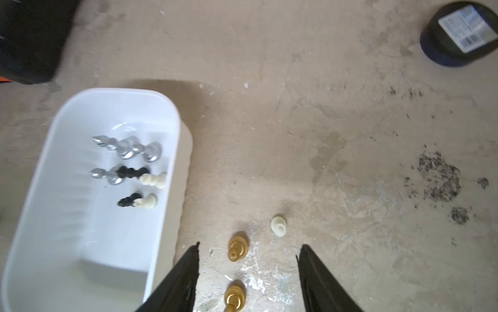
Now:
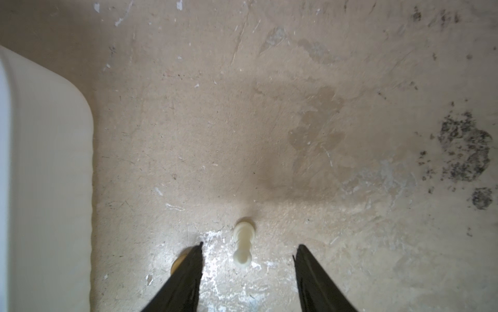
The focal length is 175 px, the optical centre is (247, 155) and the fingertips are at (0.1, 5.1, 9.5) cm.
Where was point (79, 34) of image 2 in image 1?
[189, 99]
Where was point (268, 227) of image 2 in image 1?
[295, 222]
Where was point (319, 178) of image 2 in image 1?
[331, 190]
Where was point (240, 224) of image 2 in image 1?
[276, 218]
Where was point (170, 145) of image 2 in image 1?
[234, 163]
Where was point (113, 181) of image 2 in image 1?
[197, 182]
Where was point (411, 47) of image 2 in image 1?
[390, 109]
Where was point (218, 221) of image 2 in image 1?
[260, 215]
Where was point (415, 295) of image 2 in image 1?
[413, 291]
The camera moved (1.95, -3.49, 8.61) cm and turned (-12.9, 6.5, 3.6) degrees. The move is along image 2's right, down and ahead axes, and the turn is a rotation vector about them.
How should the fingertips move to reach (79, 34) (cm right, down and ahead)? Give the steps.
Match in image 1: (189, 99)
Lens distortion: small
With the camera's turn undone = (189, 99) rotated by (12.9, -6.5, -3.6) degrees = (153, 52)
Disparity in x = 153 - 79 = 74 px
Pixels from centre = 153 - 247 = -94 px
Depth = (focal length × move right - pixels from centre × move ahead) / disparity = (175 × 1.95 - (-94) × 8.61) / 74 = (341.25 - (-809.34)) / 74 = 1150.59 / 74 = 15.5 cm
Right of the camera ≈ -15.0 cm
Down from the camera ≈ -9.9 cm
From the fingertips = (right, down, depth) - fingertips = (-15.0, -9.9, 15.5) - (0.1, 5.1, 9.5) = (-15.1, -15.0, 6.0) cm
Between the fingers? no
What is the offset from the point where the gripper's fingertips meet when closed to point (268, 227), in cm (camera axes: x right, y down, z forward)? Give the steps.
Match in image 1: (295, 222)
Lens distortion: small
With the camera's turn undone = (295, 222) rotated by (12.9, -6.5, -3.6) degrees = (275, 176)
Disparity in y = 176 - 227 = -51 px
Pixels from centre = 176 - 155 = 21 px
Depth = (focal length × move down - pixels from centre × move ahead) / disparity = (175 × (-3.49) - 21 × 8.61) / (-51) = (-610.75 - 180.81) / (-51) = -791.56 / (-51) = 15.5 cm
Right of the camera ≈ 1.8 cm
Down from the camera ≈ 5.9 cm
From the fingertips = (right, down, depth) - fingertips = (1.8, 5.9, 15.5) - (0.1, 5.1, 9.5) = (1.7, 0.8, 6.0) cm
Between the fingers? no
